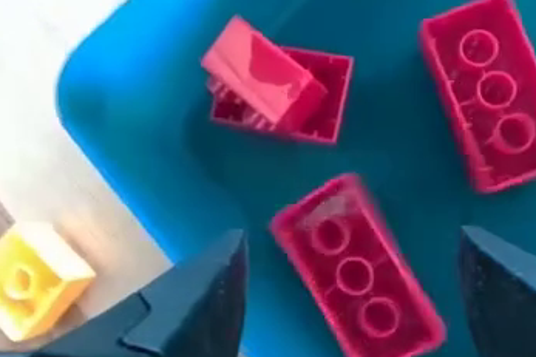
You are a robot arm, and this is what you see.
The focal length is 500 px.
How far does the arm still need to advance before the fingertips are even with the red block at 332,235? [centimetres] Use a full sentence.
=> The forward offset of the red block at 332,235 from the gripper's fingertips along the gripper's pointing direction is 6.6 cm.
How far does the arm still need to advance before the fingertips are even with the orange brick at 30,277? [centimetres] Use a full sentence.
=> The forward offset of the orange brick at 30,277 from the gripper's fingertips along the gripper's pointing direction is 7.0 cm.
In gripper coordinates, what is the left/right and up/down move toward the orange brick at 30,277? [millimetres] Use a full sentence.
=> The sideways and vertical offset from the gripper's axis to the orange brick at 30,277 is 119 mm to the left and 54 mm down.
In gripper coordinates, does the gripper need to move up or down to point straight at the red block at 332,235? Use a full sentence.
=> For pointing at the red block at 332,235, the required vertical shift in gripper coordinates is down.
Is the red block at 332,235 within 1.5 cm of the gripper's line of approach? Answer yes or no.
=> no
